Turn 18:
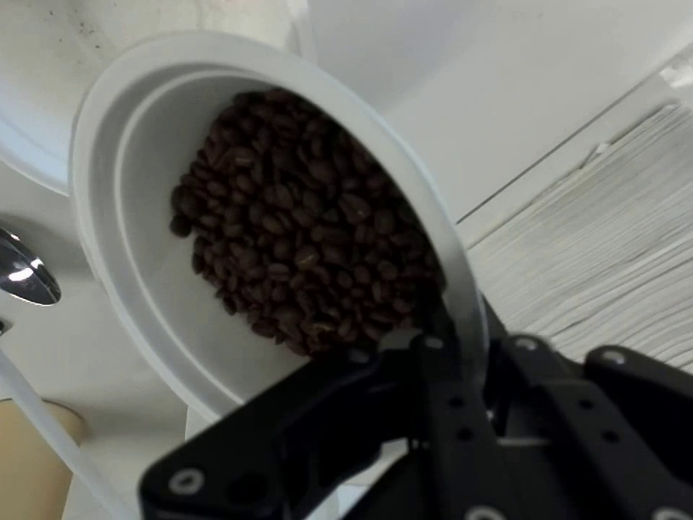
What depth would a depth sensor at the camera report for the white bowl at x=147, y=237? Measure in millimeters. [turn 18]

197 mm

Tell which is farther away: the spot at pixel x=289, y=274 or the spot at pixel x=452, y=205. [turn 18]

the spot at pixel x=452, y=205

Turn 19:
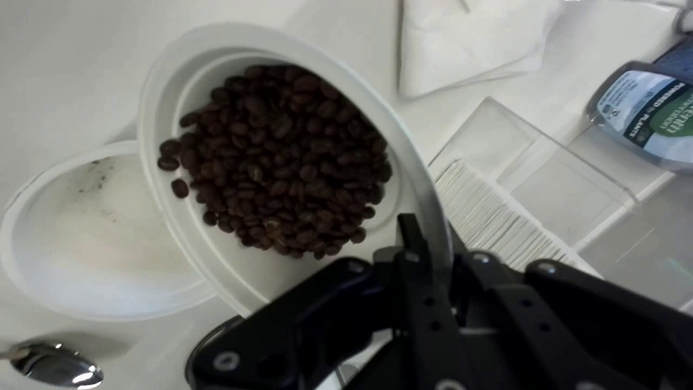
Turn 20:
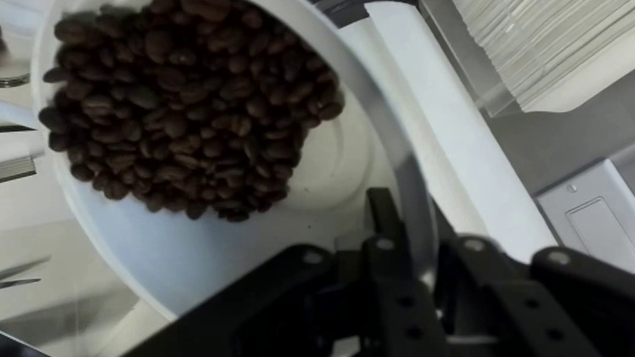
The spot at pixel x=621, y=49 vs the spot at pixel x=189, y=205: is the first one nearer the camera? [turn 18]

no

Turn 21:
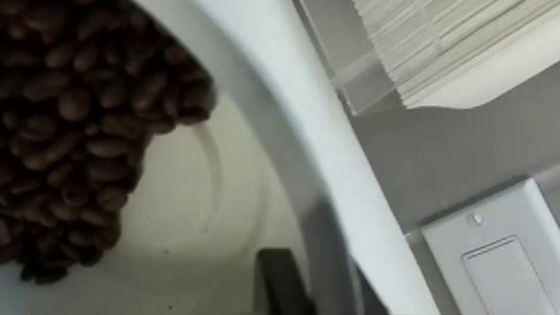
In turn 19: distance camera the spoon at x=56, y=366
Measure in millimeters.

362 mm

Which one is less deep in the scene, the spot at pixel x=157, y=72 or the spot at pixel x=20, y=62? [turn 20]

the spot at pixel x=157, y=72

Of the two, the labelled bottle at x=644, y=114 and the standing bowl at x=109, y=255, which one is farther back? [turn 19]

the labelled bottle

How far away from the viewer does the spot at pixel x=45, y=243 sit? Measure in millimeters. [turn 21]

197 mm

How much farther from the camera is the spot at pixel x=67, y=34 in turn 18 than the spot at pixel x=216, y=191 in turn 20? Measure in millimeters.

48 mm

